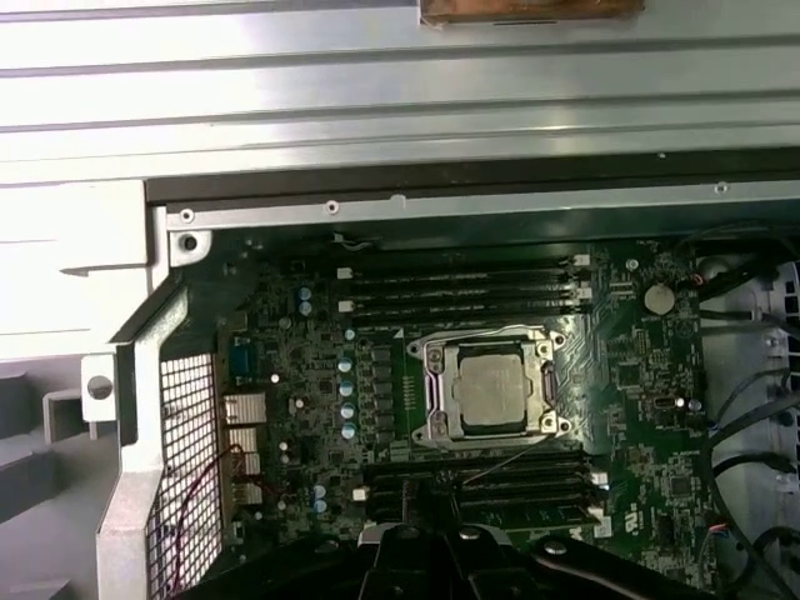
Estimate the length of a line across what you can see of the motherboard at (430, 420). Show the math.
Actual size ≈ 30.5 cm
Edges: (222, 426), (703, 413)
Size in the image = √((703 - 222)² + (426 - 413)²) = 481 px
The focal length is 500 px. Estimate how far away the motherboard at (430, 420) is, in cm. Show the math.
Distance = focal length × actual size / size in the image = 500 × 30.5 / 481 = 31.7 cm
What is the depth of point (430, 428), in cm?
31.5
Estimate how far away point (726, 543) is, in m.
0.333
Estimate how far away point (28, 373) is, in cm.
32.7
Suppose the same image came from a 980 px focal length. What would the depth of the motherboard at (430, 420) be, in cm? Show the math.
Distance = focal length × actual size / size in the image = 980 × 30.5 / 481 = 62.1 cm
